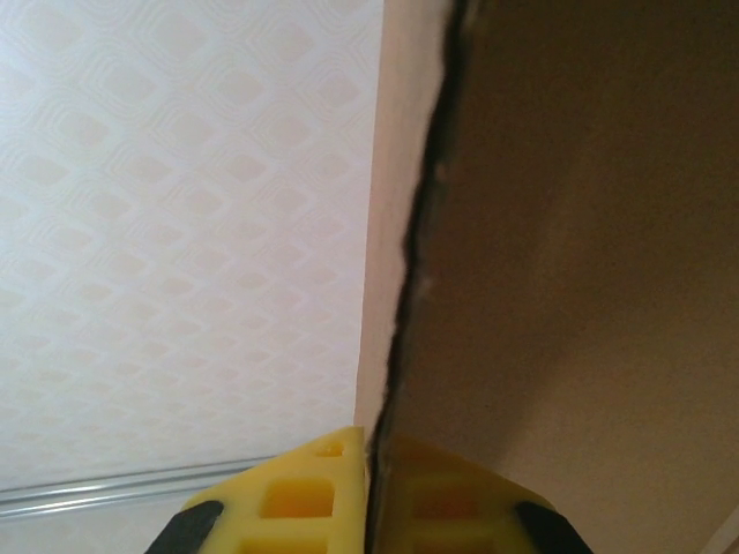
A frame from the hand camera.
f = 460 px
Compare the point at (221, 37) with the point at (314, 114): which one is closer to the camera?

point at (221, 37)

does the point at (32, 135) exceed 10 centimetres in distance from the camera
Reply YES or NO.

YES

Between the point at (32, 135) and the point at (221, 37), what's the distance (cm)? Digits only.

14.7

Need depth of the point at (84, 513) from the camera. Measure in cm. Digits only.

67.4

